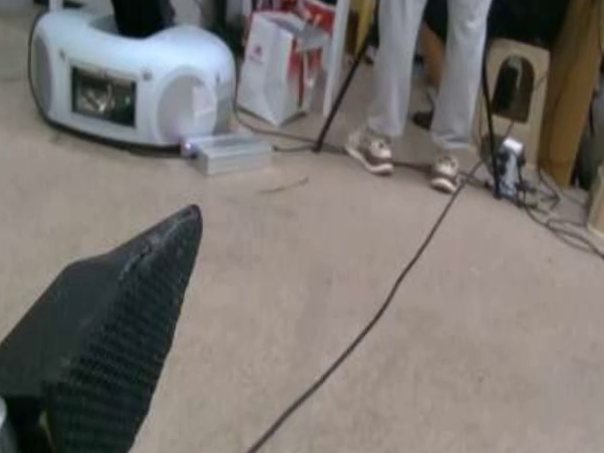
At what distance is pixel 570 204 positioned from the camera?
1596 mm

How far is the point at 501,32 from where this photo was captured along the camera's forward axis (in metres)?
1.734

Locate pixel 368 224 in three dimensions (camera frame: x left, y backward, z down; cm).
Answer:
(-16.9, -118.9, -0.4)

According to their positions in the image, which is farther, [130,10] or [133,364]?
[130,10]

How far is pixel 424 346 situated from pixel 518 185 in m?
0.914

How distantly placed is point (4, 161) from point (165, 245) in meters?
1.157

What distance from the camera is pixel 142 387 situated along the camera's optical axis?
0.101 meters

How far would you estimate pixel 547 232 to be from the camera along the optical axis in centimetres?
138.8

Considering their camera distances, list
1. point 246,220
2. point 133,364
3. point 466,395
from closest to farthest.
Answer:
1. point 133,364
2. point 466,395
3. point 246,220

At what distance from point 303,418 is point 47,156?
31.94 inches

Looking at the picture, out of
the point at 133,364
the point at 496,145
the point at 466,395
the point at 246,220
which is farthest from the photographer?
the point at 496,145

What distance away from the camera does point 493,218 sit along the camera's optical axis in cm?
139.1

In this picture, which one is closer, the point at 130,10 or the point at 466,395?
the point at 466,395

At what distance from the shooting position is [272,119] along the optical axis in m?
1.641

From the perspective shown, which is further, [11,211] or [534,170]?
[534,170]

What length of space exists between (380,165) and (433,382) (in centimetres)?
78.4

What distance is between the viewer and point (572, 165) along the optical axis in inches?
66.69

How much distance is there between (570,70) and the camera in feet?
5.476

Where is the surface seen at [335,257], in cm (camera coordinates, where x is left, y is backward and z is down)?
(-7.7, -103.4, 4.7)

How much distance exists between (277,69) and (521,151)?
32.43 inches

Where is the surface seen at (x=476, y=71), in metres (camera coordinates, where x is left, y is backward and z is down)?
(-0.528, -1.404, -0.352)

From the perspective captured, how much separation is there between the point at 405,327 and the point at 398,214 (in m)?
0.439

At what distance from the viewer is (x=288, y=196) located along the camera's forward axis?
1229 mm
